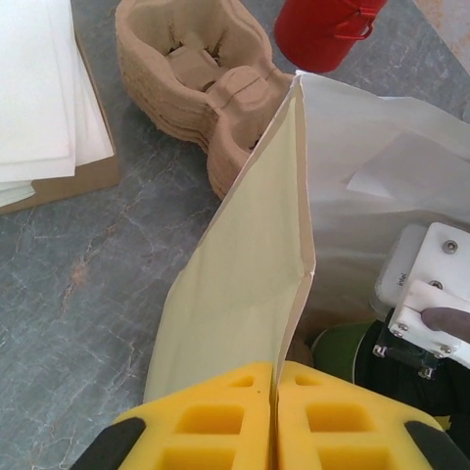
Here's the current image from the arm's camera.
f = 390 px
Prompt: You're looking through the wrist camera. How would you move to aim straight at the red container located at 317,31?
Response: right 1.7 in, up 3.5 in

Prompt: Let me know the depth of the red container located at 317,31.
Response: 15.5 in

